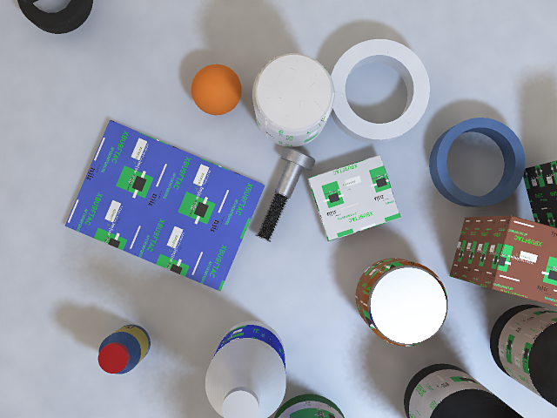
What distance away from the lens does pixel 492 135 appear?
0.997 m

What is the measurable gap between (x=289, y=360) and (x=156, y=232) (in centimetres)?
21.2

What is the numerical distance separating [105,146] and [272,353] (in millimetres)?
333

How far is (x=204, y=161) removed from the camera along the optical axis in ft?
3.292

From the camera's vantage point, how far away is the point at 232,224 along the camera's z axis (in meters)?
1.002

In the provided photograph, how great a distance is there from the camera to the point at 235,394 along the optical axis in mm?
708

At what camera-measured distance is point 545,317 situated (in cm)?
89.5

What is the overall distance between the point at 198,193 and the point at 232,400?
345mm

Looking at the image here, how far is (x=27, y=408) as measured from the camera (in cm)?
100.8

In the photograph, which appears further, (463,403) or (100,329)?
(100,329)

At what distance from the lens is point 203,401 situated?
3.308ft

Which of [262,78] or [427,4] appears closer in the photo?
[262,78]

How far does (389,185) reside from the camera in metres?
0.985

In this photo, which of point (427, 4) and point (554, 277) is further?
point (427, 4)

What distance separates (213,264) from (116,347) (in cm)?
16.1

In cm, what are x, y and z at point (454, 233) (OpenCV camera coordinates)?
(20.3, 2.9, 101.2)

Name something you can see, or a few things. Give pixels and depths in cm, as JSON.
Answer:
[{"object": "bottle", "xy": [124, 349], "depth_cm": 89.3}]

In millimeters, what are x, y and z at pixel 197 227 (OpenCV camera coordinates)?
(-92, 21, 1002)
